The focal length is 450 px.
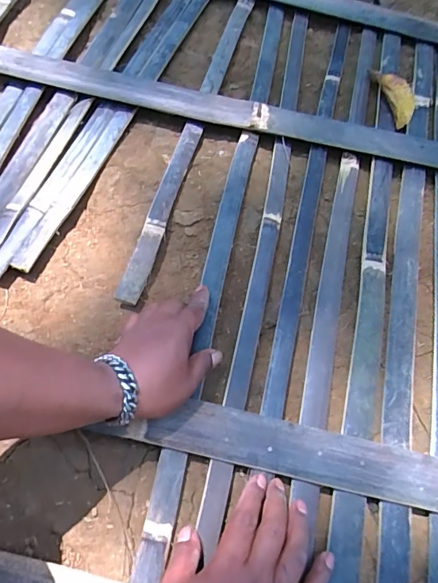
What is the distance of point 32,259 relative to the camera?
1.689ft

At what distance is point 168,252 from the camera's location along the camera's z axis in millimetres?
542

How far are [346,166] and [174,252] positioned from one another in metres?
0.254

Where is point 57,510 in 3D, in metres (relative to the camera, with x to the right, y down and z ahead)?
(-0.143, 0.194, 0.399)

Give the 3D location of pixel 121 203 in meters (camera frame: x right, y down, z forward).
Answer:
(-0.122, -0.109, 0.562)

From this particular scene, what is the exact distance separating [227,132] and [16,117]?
10.89 inches

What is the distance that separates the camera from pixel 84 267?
52.5 centimetres

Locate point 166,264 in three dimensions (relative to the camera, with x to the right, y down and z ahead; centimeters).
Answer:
(-6.3, -3.1, 53.3)

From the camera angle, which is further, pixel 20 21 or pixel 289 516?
pixel 20 21

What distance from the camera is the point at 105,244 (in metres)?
0.542

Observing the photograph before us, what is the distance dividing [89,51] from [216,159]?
0.866ft

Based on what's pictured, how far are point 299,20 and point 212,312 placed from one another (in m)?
0.541

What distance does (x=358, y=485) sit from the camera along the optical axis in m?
0.401

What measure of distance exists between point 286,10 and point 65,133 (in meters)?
0.424

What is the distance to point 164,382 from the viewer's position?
1.243ft

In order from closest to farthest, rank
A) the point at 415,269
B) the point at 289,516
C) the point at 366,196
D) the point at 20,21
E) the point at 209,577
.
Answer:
the point at 209,577
the point at 289,516
the point at 415,269
the point at 366,196
the point at 20,21

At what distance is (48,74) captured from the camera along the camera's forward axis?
598 millimetres

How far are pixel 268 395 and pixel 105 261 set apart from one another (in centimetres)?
24.5

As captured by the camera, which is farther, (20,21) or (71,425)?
(20,21)

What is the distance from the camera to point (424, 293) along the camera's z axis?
0.520 meters

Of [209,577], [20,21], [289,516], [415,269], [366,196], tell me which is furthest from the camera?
[20,21]

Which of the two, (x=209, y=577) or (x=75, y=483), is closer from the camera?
(x=209, y=577)

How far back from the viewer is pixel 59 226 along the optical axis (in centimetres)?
53.4
